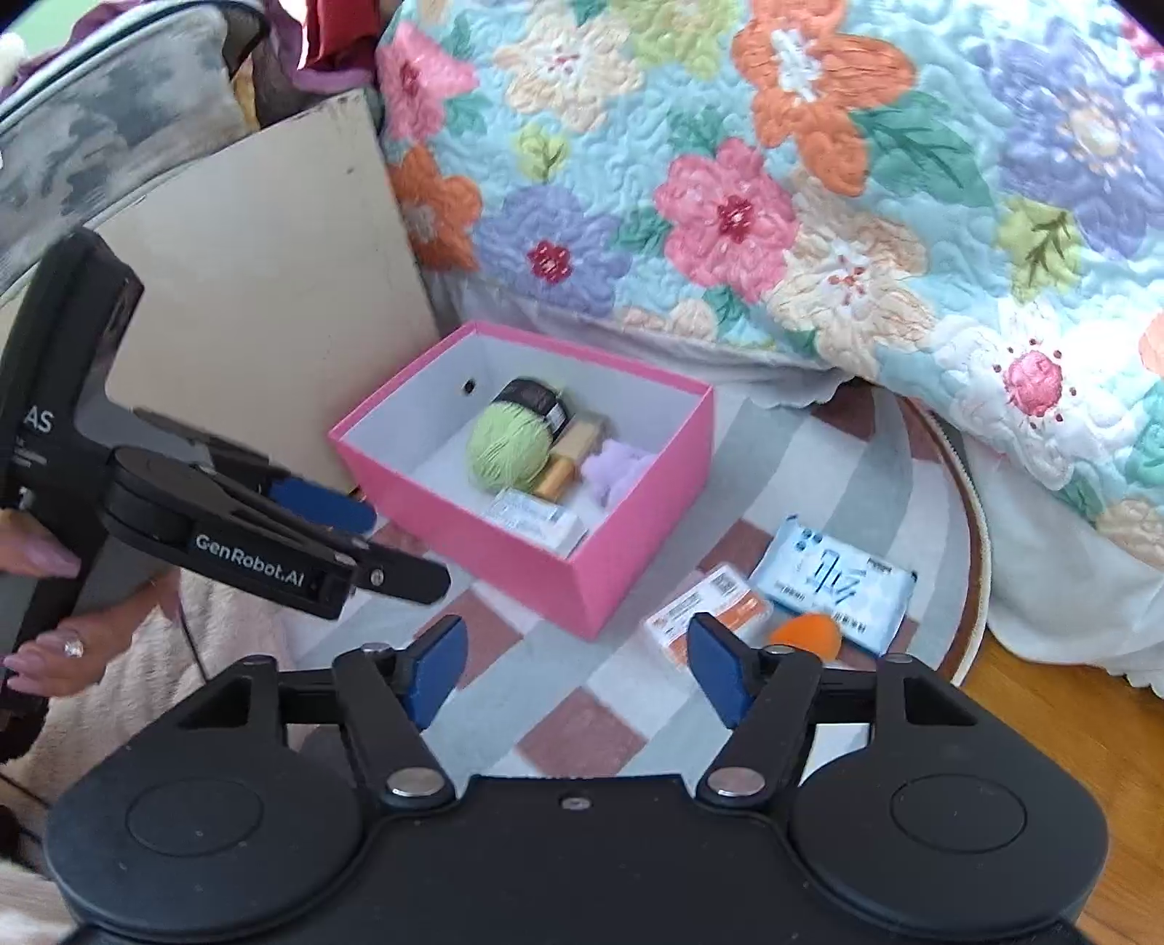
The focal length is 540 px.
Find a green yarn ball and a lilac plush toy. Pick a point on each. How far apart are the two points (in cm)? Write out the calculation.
Green yarn ball: pixel (511, 441), depth ≈ 49.1 cm
Lilac plush toy: pixel (612, 470), depth ≈ 48.5 cm
Gap in the image plane ≈ 9.5 cm
Depth gap = 49.1 - 48.5 = 0.6 cm
Straight-line distance = sqrt(gap in the image plane^2 + depth gap^2) = sqrt(9.5^2 + 0.6^2) = 9.5 cm
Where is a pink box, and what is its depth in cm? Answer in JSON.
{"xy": [401, 444], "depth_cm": 54.5}
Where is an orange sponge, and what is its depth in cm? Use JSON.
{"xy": [810, 631], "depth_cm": 35.6}
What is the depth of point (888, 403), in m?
0.43
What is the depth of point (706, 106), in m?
0.38
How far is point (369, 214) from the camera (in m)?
0.43
